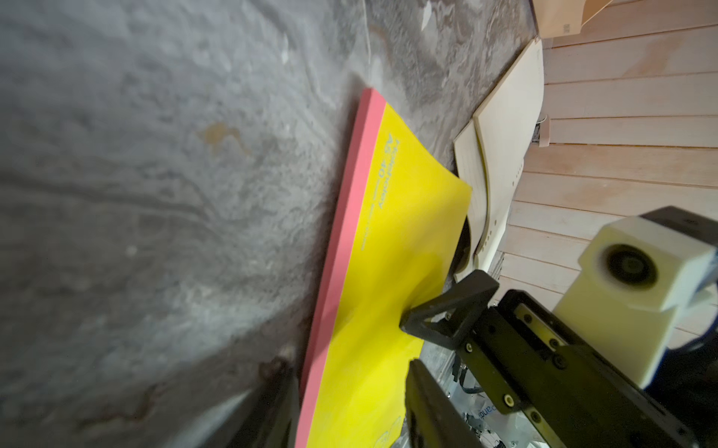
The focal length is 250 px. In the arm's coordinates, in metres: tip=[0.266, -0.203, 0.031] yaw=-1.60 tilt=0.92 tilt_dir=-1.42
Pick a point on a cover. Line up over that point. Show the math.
Cover: pixel (408, 233)
Going straight down, the gripper lands at: (324, 352)
Gap right in the image ≈ 0.064 m
Gap up in the image ≈ 0.031 m
Image right, in the arm's axes = (cos(yaw), sin(yaw)) = (cos(-1.60), sin(-1.60)) = (-0.029, -1.000)
Image up, in the arm's axes = (-sin(yaw), cos(yaw)) = (1.000, -0.029)
Move = gap right × image right + gap up × image up = 0.064 × (-0.029, -1.000) + 0.031 × (1.000, -0.029) = (0.029, -0.065) m
New position = tip + move = (0.266, -0.203) + (0.029, -0.065) = (0.295, -0.268) m
Distance to move = √(0.029² + (-0.065)²) = 0.071 m
Lined up already (within 0.02 m)? 0.071 ≥ 0.02, so no
